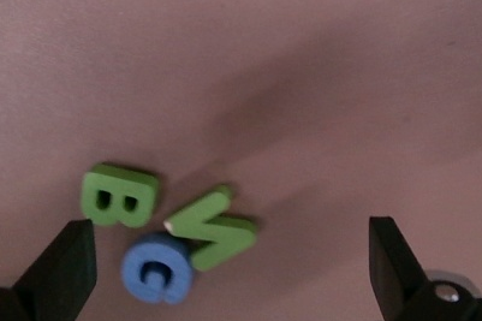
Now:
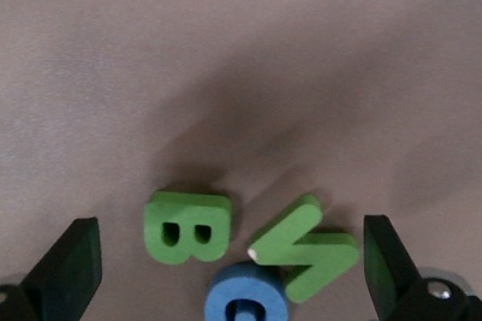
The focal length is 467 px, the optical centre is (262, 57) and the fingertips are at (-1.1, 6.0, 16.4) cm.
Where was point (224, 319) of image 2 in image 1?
[137, 275]
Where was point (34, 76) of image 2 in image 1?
[6, 52]
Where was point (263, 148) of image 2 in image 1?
[191, 141]
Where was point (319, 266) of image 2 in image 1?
[221, 243]
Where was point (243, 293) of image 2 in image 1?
[156, 257]
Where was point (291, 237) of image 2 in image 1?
[202, 217]
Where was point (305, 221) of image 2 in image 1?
[216, 206]
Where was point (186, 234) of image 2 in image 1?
[116, 202]
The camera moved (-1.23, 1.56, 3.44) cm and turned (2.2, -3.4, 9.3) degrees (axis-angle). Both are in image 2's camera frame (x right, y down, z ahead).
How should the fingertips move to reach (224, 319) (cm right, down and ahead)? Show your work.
In image 1: (137, 275)
Lens distortion: small
With the camera's turn undone = (137, 275) rotated by (-2.2, 3.4, -9.3) degrees = (202, 310)
Disparity in x = 202 - 224 = -22 px
Pixels from centre = 202 - 262 = -60 px
Depth = (focal length * move right - pixels from centre * move ahead) / disparity = (467 * (-1.23) - (-60) * 3.44) / (-22) = (-574.41 - (-206.4)) / (-22) = -368.01 / (-22) = 16.7 cm
Right of the camera = (x - centre x) * depth / focal length = (224 - 262) * 16.7 / 467 = -1.4 cm
Down from the camera = (y - centre y) * depth / focal length = (319 - 57) * 16.7 / 467 = 9.4 cm
From the fingertips = (right, down, depth) - fingertips = (-1.4, 9.4, 16.7) - (-1.1, 6.0, 16.4) = (-0.3, 3.4, 0.3) cm
Would closing now pinch that exact spot? no
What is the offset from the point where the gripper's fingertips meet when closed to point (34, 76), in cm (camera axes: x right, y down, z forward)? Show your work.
In image 1: (6, 52)
Lens distortion: small
With the camera's turn undone = (6, 52) rotated by (-2.2, 3.4, -9.3) degrees = (44, 108)
Disparity in y = 108 - 76 = 32 px
Pixels from centre = 108 - 57 = 51 px
Depth = (focal length * move down - pixels from centre * move ahead) / disparity = (467 * 1.56 - 51 * 3.44) / 32 = (728.52 - 175.44) / 32 = 553.08 / 32 = 17.3 cm
Right of the camera = (x - centre x) * depth / focal length = (34 - 262) * 17.3 / 467 = -8.4 cm
Down from the camera = (y - centre y) * depth / focal length = (76 - 57) * 17.3 / 467 = 0.7 cm
From the fingertips = (right, down, depth) - fingertips = (-8.4, 0.7, 17.3) - (-1.1, 6.0, 16.4) = (-7.3, -5.3, 0.9) cm
Would closing now pinch that exact spot? no
